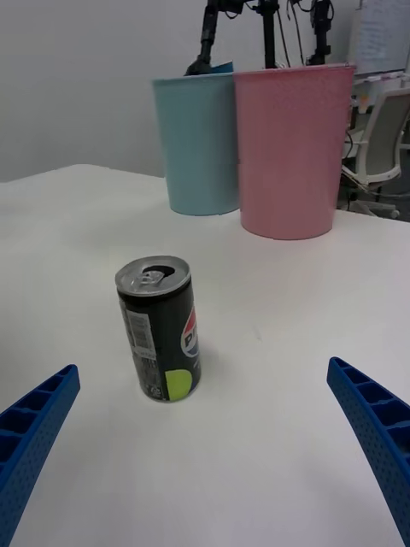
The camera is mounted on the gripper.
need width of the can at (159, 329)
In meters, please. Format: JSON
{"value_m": 0.051}
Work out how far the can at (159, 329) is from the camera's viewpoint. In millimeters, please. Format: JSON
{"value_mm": 227}
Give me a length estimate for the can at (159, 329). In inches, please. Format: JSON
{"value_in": 4.5}
